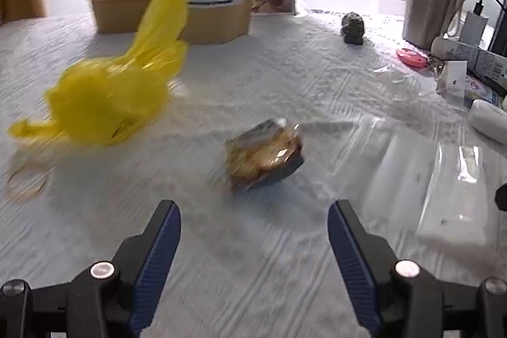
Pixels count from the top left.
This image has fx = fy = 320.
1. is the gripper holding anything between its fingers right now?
no, it's empty
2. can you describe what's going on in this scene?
a gripper with two dark fingers is open over a surface with a wrinkled white covering. there's a knotted yellow plastic bag on the left, a small shiny brown and dark item in the middle, and clear plastic on the right. a cardboard-coloured object and some assorted clutter sit toward the back.
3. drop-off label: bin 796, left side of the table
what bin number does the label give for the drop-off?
the label says bin 796.
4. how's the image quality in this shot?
it's fairly bright but a bit soft and blurry, with the far edge looking washed out.
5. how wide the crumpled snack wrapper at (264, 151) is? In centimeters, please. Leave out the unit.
5.4
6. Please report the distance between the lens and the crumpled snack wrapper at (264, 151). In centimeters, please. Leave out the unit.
21.3
